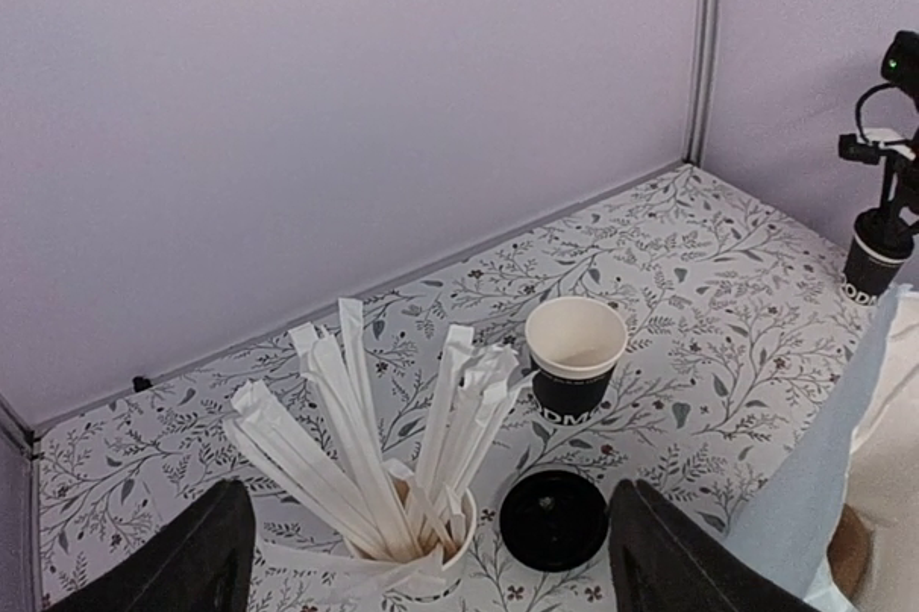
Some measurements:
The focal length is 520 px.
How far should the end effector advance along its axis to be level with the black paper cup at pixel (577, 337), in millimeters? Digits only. 317
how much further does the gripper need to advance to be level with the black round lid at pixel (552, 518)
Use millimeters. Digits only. 189
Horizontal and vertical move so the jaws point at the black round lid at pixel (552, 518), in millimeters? 102 right, 281 down
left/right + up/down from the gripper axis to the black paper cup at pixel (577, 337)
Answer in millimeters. 134 right, 181 down
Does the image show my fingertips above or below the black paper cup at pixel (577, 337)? below
